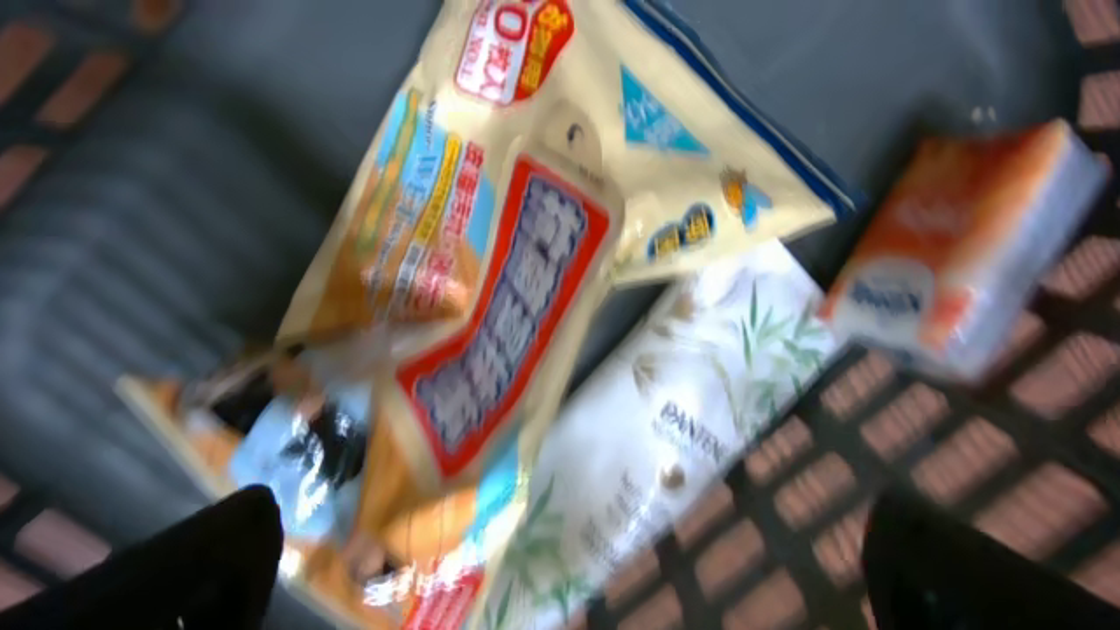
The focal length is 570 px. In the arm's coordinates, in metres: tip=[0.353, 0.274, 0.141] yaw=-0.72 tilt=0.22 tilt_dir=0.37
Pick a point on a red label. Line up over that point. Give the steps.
Red label: pixel (464, 382)
Spot straight below the gripper: (537, 397)
Offset right in the picture ~ -0.020 m
Offset up in the picture ~ -0.007 m (measured in the arm's xy plane; from this camera angle, the point appears above the landing spot)
Picture right, in the arm's axes = (cos(yaw), sin(yaw)) = (cos(-0.72), sin(-0.72)) = (0.752, -0.659)
Picture up, in the arm's axes = (-sin(yaw), cos(yaw)) = (0.659, 0.752)
Move = offset right * picture right + offset up * picture up = -0.020 * (0.752, -0.659) + (-0.007) * (0.659, 0.752) = (-0.020, 0.008) m
Goal = tip + move = (0.353, 0.274) + (-0.020, 0.008) = (0.333, 0.282) m
Distance to move = sqrt((-0.020)**2 + 0.008**2) = 0.022 m
Lined up already (within 0.02 m)? 0.022 >= 0.02, so no
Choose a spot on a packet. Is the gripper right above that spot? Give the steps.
Packet: pixel (989, 200)
Spot straight below the gripper: (537, 397)
Offset right in the picture ~ 0.139 m
Offset up in the picture ~ 0.049 m
Picture right, in the arm's axes = (cos(yaw), sin(yaw)) = (cos(-0.72), sin(-0.72)) = (0.752, -0.659)
Picture up, in the arm's axes = (-sin(yaw), cos(yaw)) = (0.659, 0.752)
Move = offset right * picture right + offset up * picture up = 0.139 * (0.752, -0.659) + 0.049 * (0.659, 0.752) = (0.137, -0.055) m
Goal = tip + move = (0.353, 0.274) + (0.137, -0.055) = (0.490, 0.219) m
Distance to move = sqrt(0.137**2 + (-0.055)**2) = 0.148 m
Lined up (within 0.02 m)? 0.148 >= 0.02, so no
